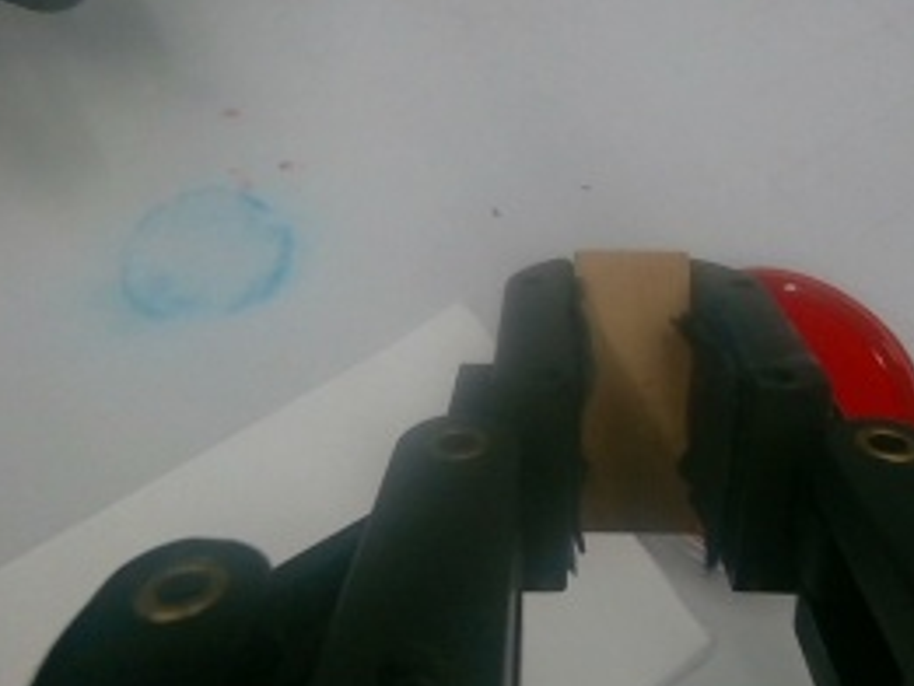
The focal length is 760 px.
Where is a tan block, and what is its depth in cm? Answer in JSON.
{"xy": [632, 386], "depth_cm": 9.6}
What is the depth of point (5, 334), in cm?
20.6
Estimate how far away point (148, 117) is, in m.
0.242
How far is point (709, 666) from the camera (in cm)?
17.3
